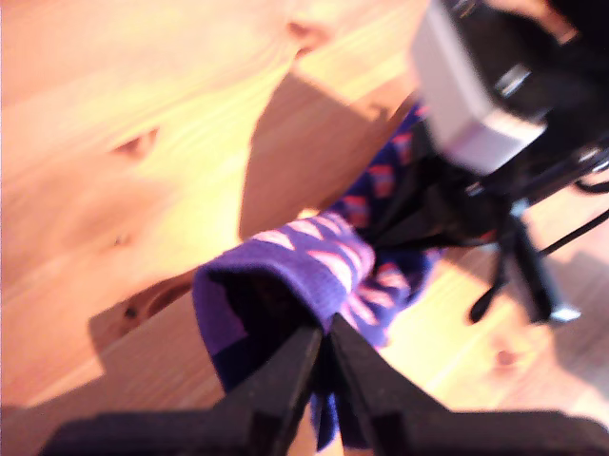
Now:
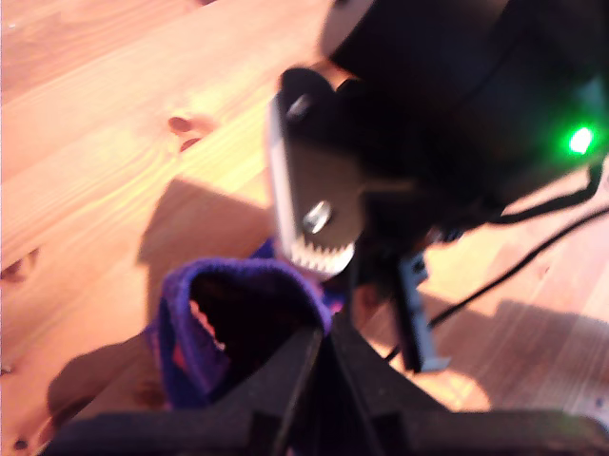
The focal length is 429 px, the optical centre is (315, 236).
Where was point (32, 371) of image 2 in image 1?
[145, 247]
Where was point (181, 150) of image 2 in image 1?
[297, 56]
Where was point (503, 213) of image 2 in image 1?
moved
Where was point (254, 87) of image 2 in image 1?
[373, 3]
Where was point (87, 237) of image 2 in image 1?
[203, 126]
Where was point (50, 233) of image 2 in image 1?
[170, 116]
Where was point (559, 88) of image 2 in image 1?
out of view
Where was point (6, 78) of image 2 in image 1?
out of view
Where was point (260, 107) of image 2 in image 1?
[376, 25]
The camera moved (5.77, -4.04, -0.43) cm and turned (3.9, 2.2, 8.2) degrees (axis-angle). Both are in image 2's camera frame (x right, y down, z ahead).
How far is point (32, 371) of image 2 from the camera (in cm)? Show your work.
Same point in image 1: (145, 247)
Lens distortion: small
With the camera's turn undone = (145, 247) rotated by (-3.9, -2.2, -8.2) degrees = (130, 303)
Parallax in x = 130 − 32 = 98 px
Pixels from centre = 130 − 315 = -185 px
Depth = (focal length × move right − pixels from centre × move ahead) / parallax = (429 × 5.77 − (-185) × (-0.43)) / 98 = (2475.33 − 79.55) / 98 = 2395.78 / 98 = 24.4 cm
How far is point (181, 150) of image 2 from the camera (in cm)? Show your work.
Same point in image 1: (297, 56)
Lens distortion: small
With the camera's turn undone = (297, 56) rotated by (-3.9, -2.2, -8.2) degrees = (258, 94)
Parallax in x = 258 − 181 = 77 px
Pixels from centre = 258 − 315 = -57 px
Depth = (focal length × move right − pixels from centre × move ahead) / parallax = (429 × 5.77 − (-57) × (-0.43)) / 77 = (2475.33 − 24.51) / 77 = 2450.82 / 77 = 31.8 cm
